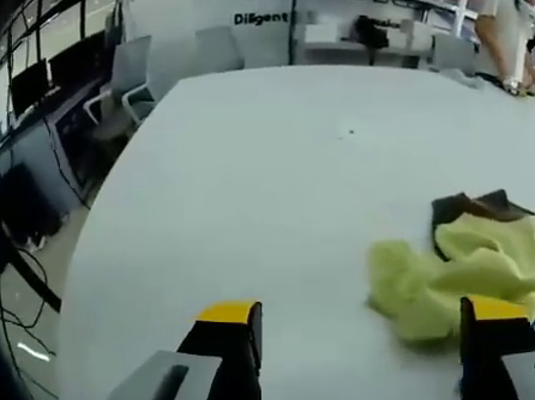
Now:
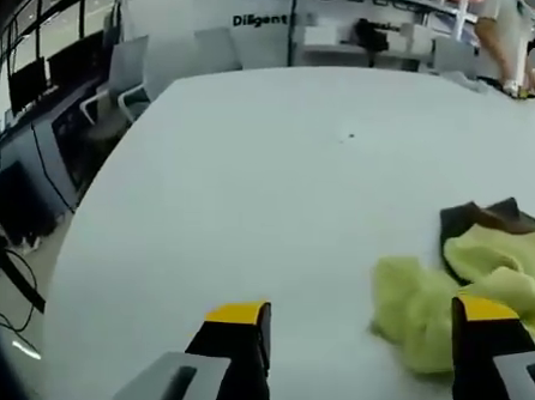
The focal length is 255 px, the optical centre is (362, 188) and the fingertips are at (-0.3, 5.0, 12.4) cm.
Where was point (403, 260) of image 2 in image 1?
[395, 244]
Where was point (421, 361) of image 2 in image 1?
[412, 331]
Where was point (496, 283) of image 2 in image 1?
[476, 261]
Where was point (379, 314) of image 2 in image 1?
[375, 291]
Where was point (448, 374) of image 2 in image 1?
[437, 346]
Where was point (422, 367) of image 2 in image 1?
[413, 336]
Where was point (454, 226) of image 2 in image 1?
[445, 215]
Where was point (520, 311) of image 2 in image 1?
[501, 291]
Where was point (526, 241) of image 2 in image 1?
[511, 228]
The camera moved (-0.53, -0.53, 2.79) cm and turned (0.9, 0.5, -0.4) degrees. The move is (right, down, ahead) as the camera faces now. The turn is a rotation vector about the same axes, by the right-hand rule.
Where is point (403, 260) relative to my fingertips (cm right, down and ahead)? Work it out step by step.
Match in image 1: (395, 244)
Lens distortion: too large to triangulate
Estimated depth ≈ 24.0 cm
Right of the camera ≈ 4.0 cm
Down from the camera ≈ 7.1 cm
From the fingertips = (right, down, depth) − fingertips = (4.0, 7.1, 24.0) − (-0.3, 5.0, 12.4) = (4.3, 2.1, 11.6) cm
Is that point where the fingertips would close? no
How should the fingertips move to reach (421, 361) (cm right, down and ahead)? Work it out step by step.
Match in image 1: (412, 331)
Lens distortion: too large to triangulate
Estimated depth ≈ 14.0 cm
Right of the camera ≈ 4.0 cm
Down from the camera ≈ 11.7 cm
From the fingertips = (right, down, depth) − fingertips = (4.0, 11.7, 14.0) − (-0.3, 5.0, 12.4) = (4.3, 6.7, 1.6) cm
Is that point where the fingertips would close? no
